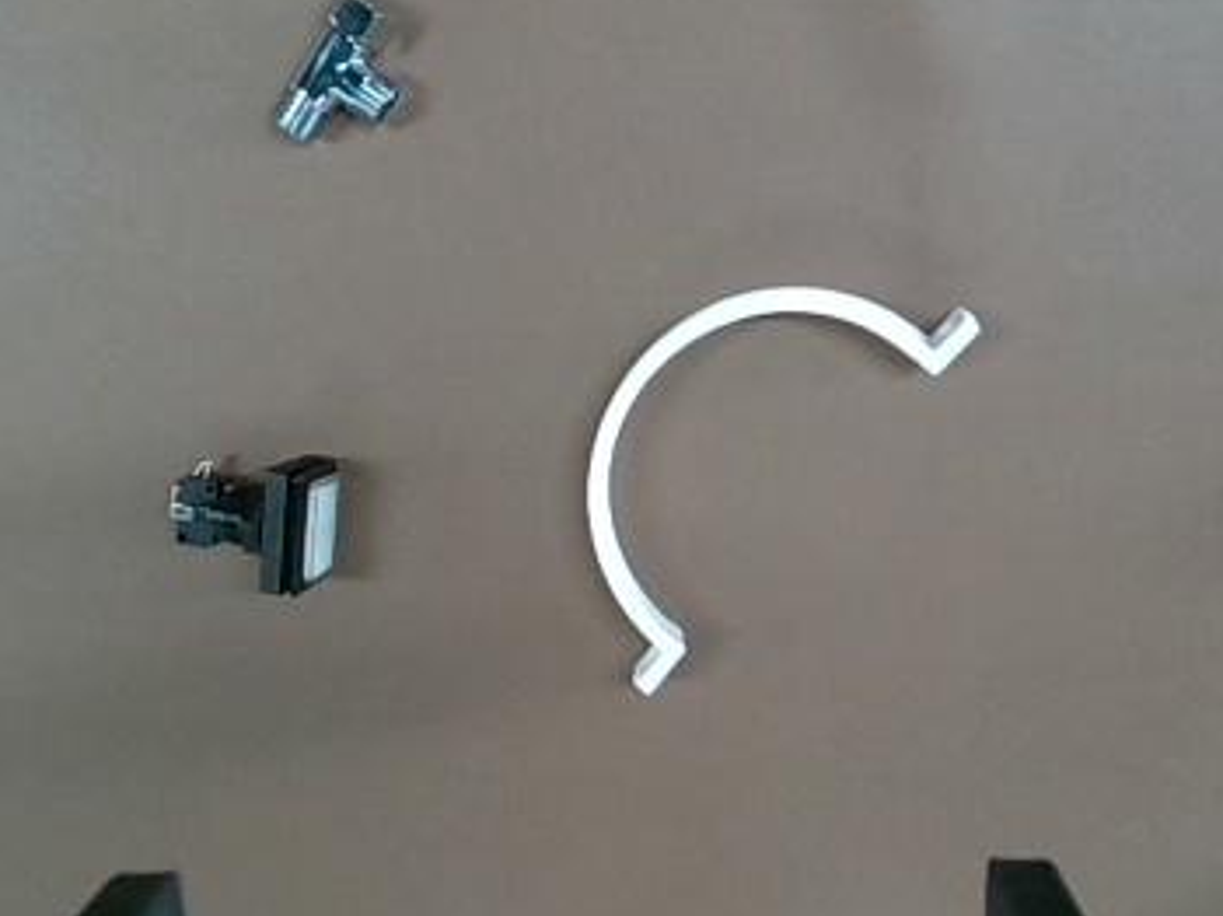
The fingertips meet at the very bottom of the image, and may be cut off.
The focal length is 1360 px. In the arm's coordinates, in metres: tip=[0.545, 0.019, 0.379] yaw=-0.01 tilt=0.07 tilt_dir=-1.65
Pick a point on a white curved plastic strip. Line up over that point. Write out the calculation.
White curved plastic strip: at (934, 347)
Spot straight below the gripper: (657, 383)
Error right in the picture: about 0.109 m
Error up in the picture: about 0.014 m
Picture right, in the arm's axes = (cos(yaw), sin(yaw)) = (cos(-0.01), sin(-0.01)) = (1.000, -0.010)
Picture up, in the arm's axes = (-sin(yaw), cos(yaw)) = (0.010, 1.000)
Move = error right * picture right + error up * picture up = 0.109 * (1.000, -0.010) + 0.014 * (0.010, 1.000) = (0.109, 0.013) m
New position = tip + move = (0.545, 0.019) + (0.109, 0.013) = (0.654, 0.032) m
Distance to move = sqrt(0.109^2 + 0.013^2) = 0.110 m
Lined up before the move (within 0.02 m)? 0.110 >= 0.02, so no
